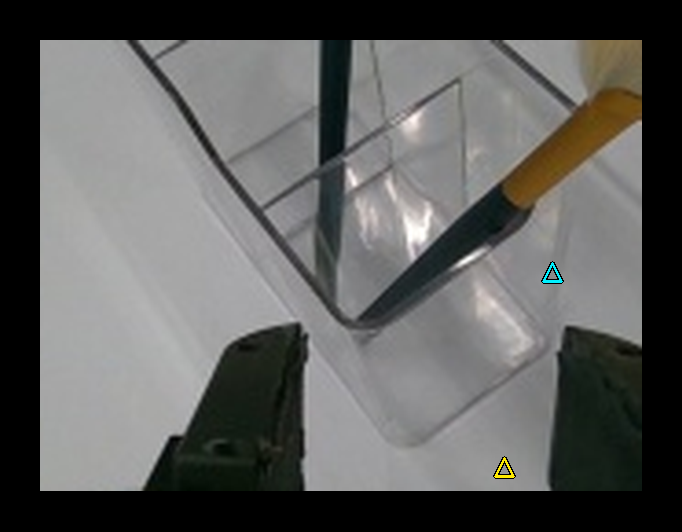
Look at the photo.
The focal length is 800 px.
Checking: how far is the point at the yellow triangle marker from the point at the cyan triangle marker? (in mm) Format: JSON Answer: {"answer_mm": 61}
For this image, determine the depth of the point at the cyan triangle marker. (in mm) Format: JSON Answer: {"answer_mm": 203}
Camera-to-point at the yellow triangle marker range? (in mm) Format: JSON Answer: {"answer_mm": 226}
